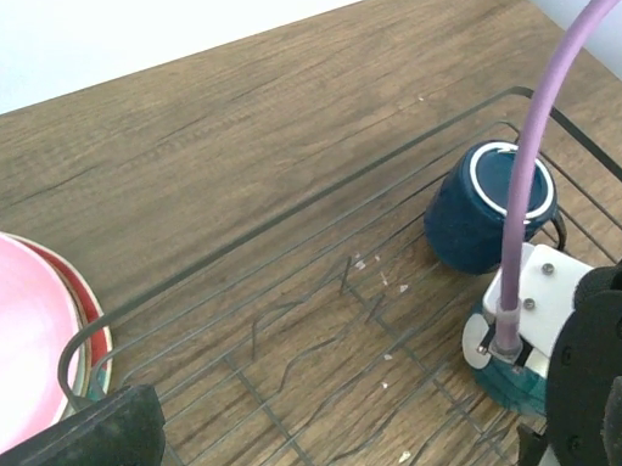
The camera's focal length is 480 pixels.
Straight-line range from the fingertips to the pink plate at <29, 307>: 0.311 meters.
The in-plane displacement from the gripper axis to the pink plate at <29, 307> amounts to 0.228 meters left and 0.097 meters down.
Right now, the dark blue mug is 0.275 meters from the gripper tips.
